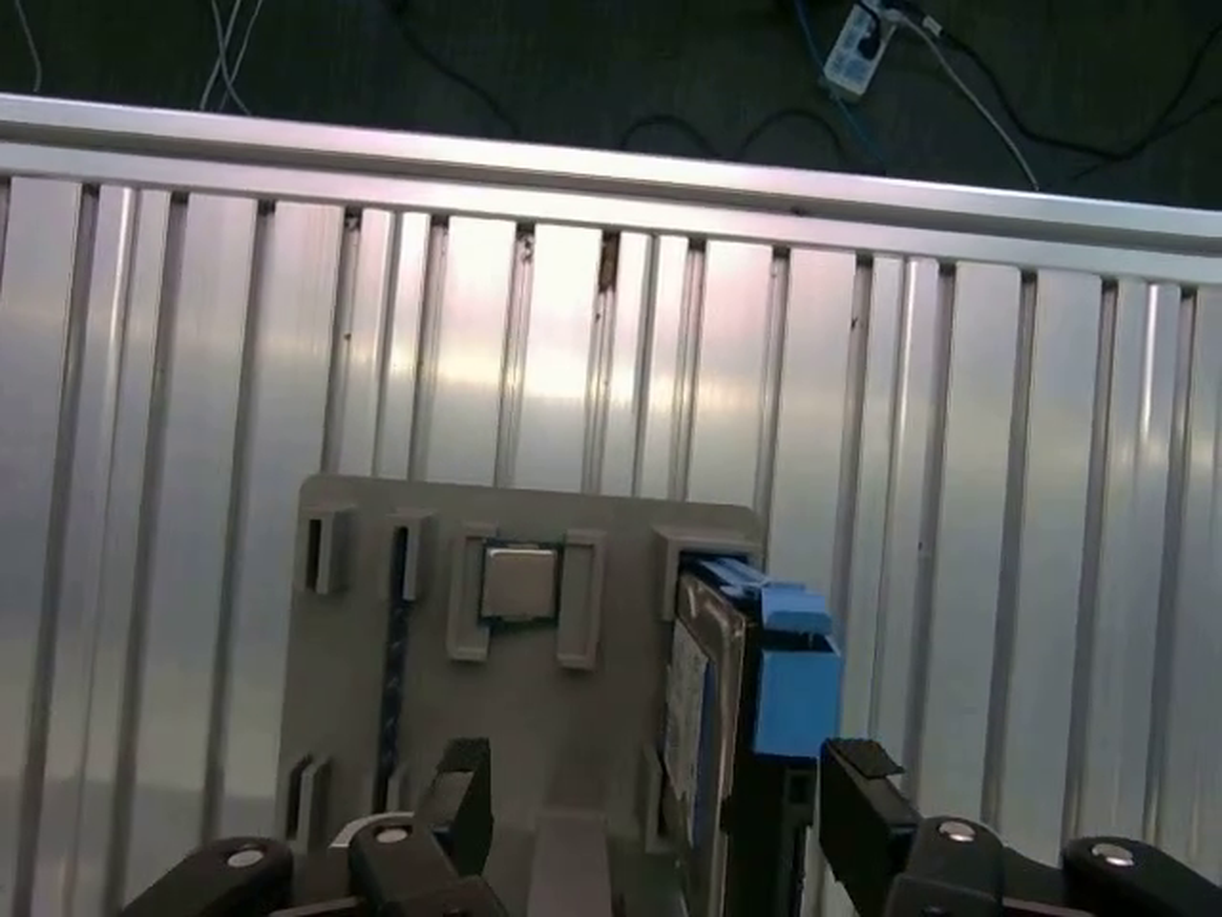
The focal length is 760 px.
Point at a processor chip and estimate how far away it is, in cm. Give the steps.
Position in the image: (518, 579)
Edges: (516, 621), (523, 546)
Apparent size = sqrt((523 - 516)^2 + (621 - 546)^2) = 75 px
Physical size: about 3.2 cm
Distance from the camera = focal length * physical size / apparent size = 760 * 3.2 / 75 = 32.4 cm
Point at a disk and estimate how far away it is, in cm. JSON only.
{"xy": [711, 707], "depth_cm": 22.3}
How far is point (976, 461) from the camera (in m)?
0.36
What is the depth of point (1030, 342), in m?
0.36
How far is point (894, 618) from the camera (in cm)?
35.4
